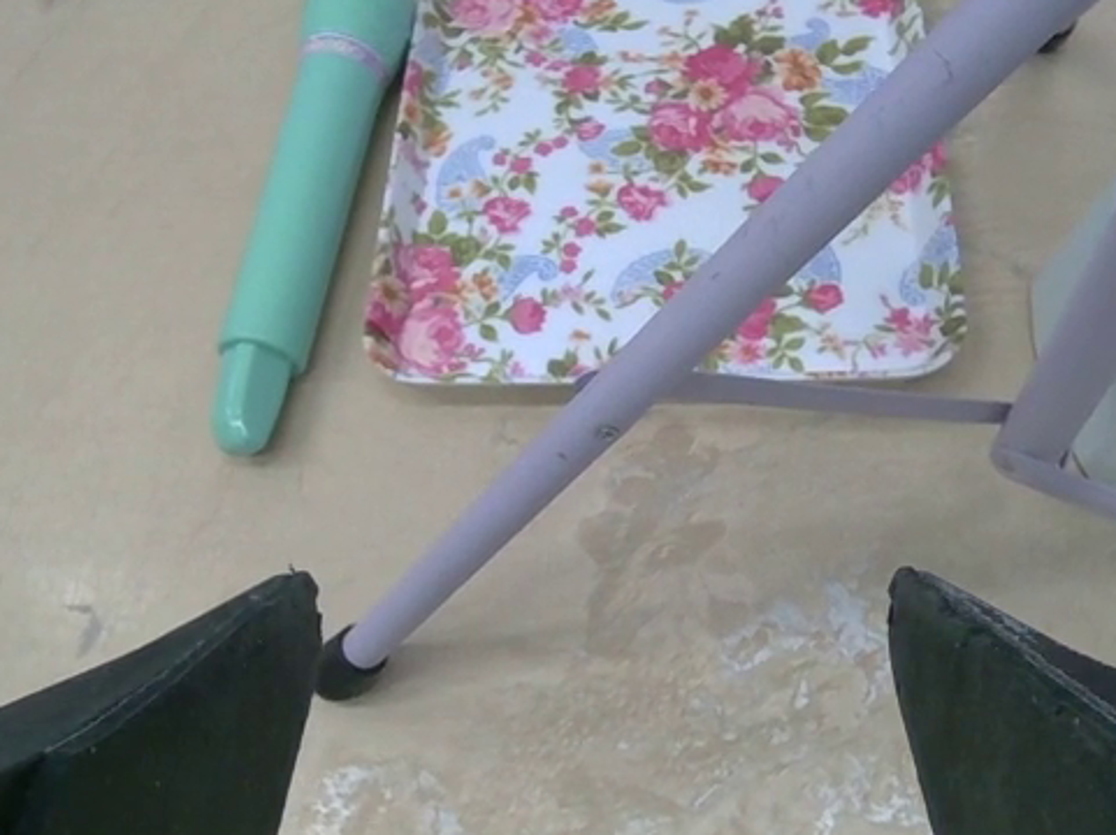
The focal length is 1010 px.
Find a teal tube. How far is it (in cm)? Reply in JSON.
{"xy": [360, 3], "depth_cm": 40.7}
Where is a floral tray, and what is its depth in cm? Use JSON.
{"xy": [653, 40], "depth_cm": 43.4}
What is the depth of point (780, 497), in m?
0.34
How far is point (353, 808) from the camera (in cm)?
30.6
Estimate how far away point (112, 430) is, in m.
0.37
